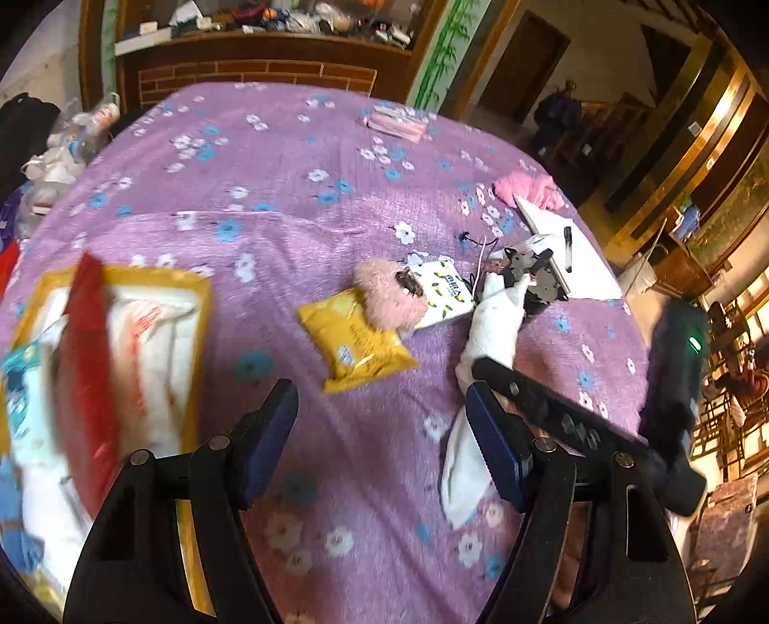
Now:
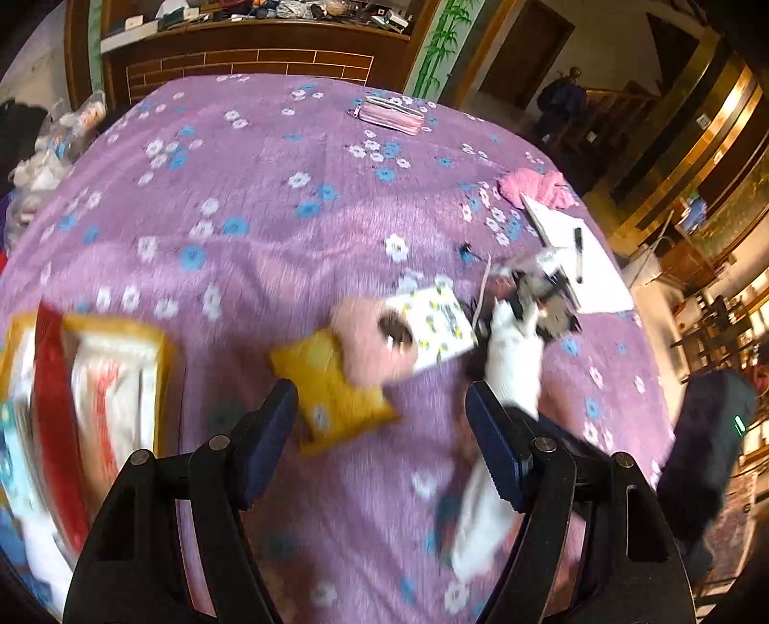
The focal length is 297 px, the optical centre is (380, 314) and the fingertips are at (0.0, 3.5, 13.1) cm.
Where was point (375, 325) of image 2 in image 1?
[393, 276]
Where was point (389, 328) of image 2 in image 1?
[404, 280]
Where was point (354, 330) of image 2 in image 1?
[376, 280]
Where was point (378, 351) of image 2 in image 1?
[396, 296]
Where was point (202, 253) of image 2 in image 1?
[238, 226]
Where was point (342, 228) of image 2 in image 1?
[359, 212]
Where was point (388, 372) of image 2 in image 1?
[405, 315]
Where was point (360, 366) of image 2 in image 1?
[381, 308]
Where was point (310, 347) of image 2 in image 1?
[334, 301]
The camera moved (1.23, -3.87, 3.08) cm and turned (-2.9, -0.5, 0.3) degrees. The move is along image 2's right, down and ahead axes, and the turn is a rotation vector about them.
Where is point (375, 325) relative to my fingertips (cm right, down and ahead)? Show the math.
Match in image 1: (393, 276)
Lens distortion: small
Corrected for the turn = (393, 276) rotated by (2.9, 0.5, -0.3) degrees = (395, 261)
Shift in y = 261 − 325 = -64 px
Pixels from centre = 261 − 314 = -53 px
Depth = (focal length × move down − pixels from centre × move ahead) ÷ shift = (297 × (-3.87) − (-53) × 3.08) ÷ (-64) = (-1149.39 − (-163.24)) ÷ (-64) = -986.15 ÷ (-64) = 15.4 cm
Right of the camera = (x − centre x) × depth ÷ focal length = (375 − 380) × 15.4 ÷ 297 = -0.3 cm
Down from the camera = (y − centre y) × depth ÷ focal length = (325 − 314) × 15.4 ÷ 297 = 0.6 cm
From the fingertips = (right, down, depth) − fingertips = (-0.3, 0.6, 15.4) − (0.0, 3.5, 13.1) = (-0.3, -2.9, 2.3) cm
Would closing now pinch that exact spot? no
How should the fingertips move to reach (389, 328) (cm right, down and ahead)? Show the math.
Match in image 1: (404, 280)
Lens distortion: small
Corrected for the turn = (404, 280) rotated by (2.9, 0.5, -0.3) degrees = (407, 265)
Shift in y = 265 − 328 = -63 px
Pixels from centre = 265 − 314 = -49 px
Depth = (focal length × move down − pixels from centre × move ahead) ÷ shift = (297 × (-3.87) − (-49) × 3.08) ÷ (-63) = (-1149.39 − (-150.92)) ÷ (-63) = -998.47 ÷ (-63) = 15.8 cm
Right of the camera = (x − centre x) × depth ÷ focal length = (389 − 380) × 15.8 ÷ 297 = 0.5 cm
Down from the camera = (y − centre y) × depth ÷ focal length = (328 − 314) × 15.8 ÷ 297 = 0.7 cm
From the fingertips = (right, down, depth) − fingertips = (0.5, 0.7, 15.8) − (0.0, 3.5, 13.1) = (0.5, -2.8, 2.7) cm
Would closing now pinch that exact spot? no
